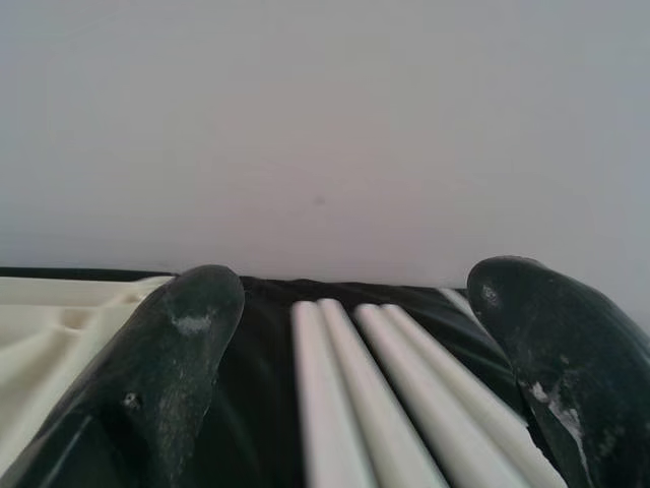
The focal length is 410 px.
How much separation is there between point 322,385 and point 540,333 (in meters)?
0.284

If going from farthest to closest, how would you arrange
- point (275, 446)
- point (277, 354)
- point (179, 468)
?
1. point (277, 354)
2. point (275, 446)
3. point (179, 468)

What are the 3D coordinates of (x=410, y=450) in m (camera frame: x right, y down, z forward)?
(0.056, 0.141, 0.276)

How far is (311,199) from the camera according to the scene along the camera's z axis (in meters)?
0.513

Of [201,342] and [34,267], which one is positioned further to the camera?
[34,267]

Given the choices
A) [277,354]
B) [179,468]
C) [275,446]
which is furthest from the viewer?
[277,354]

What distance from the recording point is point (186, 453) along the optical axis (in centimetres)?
7.0

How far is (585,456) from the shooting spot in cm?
6.4

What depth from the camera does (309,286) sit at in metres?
0.531

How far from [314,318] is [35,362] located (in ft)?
0.789

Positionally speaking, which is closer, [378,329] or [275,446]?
[275,446]

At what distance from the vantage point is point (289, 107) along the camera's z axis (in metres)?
0.480

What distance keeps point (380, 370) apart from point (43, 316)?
29.6 centimetres

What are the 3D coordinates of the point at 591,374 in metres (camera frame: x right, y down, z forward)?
(0.041, 0.021, 0.065)

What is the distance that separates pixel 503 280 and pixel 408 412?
10.48 inches

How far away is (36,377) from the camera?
0.937 ft

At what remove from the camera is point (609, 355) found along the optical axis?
64 millimetres

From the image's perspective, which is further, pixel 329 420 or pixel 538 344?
pixel 329 420

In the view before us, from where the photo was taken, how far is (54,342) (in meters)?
0.324

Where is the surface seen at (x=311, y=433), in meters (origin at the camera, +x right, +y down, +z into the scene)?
(-0.011, 0.136, 0.291)

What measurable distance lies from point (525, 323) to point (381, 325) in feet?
1.224

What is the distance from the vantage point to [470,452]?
28.0 cm

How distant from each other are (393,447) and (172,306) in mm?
252
